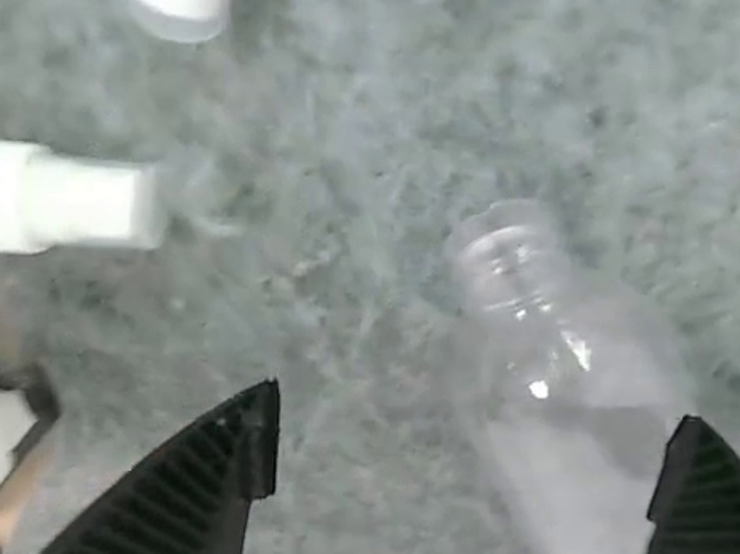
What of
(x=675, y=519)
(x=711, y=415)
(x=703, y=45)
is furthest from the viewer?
(x=711, y=415)

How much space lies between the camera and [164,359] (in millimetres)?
173

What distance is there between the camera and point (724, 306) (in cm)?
15.4

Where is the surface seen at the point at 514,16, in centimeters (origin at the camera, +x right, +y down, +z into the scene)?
(2.7, -4.8, 13.7)

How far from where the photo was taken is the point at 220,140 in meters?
0.151

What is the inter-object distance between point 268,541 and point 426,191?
105 mm

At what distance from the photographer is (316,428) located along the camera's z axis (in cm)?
17.7

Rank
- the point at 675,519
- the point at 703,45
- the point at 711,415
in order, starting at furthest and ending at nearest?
the point at 711,415, the point at 703,45, the point at 675,519

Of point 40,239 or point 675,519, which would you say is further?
point 40,239

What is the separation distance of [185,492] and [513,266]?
0.085m

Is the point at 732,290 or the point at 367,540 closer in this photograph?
the point at 732,290

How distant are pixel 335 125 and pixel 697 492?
0.093 metres

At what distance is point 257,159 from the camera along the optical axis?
0.499ft

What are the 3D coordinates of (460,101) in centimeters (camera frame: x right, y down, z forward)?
(1.8, -3.5, 14.4)

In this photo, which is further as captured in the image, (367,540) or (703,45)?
(367,540)

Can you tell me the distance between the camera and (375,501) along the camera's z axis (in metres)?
0.183

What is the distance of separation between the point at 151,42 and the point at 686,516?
4.99 inches

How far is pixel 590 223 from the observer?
0.494 ft

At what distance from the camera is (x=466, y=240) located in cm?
15.5

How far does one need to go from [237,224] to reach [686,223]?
0.093 meters

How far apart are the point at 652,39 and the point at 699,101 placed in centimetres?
1.5

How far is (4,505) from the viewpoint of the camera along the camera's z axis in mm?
195

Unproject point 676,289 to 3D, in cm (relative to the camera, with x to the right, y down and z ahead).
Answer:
(6.4, 0.3, 15.4)
